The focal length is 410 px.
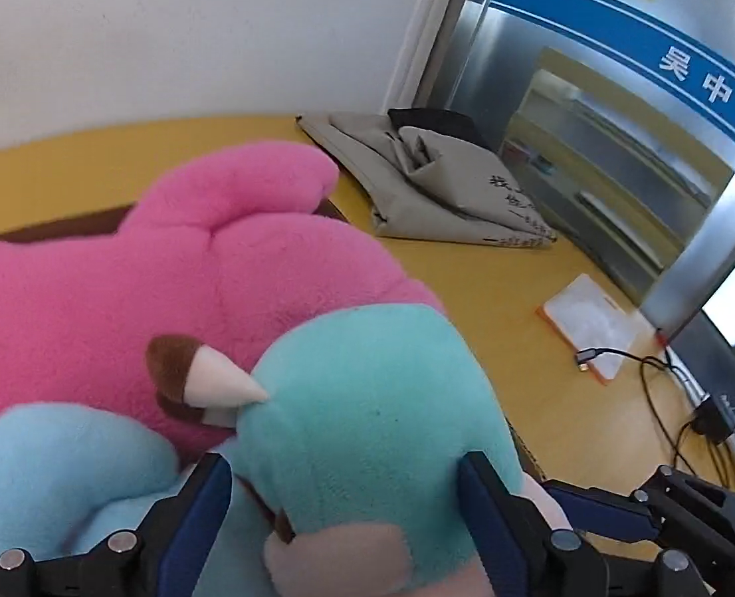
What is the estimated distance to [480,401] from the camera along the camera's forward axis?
119 mm

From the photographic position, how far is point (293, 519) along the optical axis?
96 mm

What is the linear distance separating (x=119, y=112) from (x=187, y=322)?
0.568m

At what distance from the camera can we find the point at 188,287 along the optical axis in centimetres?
17.1

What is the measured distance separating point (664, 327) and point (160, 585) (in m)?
0.727

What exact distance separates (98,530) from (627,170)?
0.756 meters

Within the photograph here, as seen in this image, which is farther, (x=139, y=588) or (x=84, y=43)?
(x=84, y=43)

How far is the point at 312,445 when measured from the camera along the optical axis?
10.0cm

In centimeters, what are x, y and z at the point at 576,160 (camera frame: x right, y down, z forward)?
(37.4, -25.6, 63.7)

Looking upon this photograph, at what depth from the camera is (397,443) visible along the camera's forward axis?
0.335ft

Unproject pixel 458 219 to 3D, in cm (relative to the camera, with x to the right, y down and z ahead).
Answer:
(11.5, -10.1, 50.5)

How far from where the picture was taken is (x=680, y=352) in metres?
0.524

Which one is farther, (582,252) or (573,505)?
(582,252)

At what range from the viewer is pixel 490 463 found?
10.3cm

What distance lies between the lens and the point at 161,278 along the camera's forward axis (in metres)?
0.169

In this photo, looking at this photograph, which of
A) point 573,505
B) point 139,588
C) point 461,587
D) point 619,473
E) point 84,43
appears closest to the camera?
point 139,588

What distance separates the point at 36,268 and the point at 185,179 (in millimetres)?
97

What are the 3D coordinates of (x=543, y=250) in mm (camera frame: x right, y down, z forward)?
(269, -79, 582)

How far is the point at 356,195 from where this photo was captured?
51.3 cm

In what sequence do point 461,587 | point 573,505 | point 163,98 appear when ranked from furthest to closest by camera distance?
point 163,98, point 573,505, point 461,587

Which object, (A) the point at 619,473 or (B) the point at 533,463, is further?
(A) the point at 619,473

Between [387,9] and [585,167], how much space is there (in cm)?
46.2

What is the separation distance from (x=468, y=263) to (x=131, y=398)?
405 mm
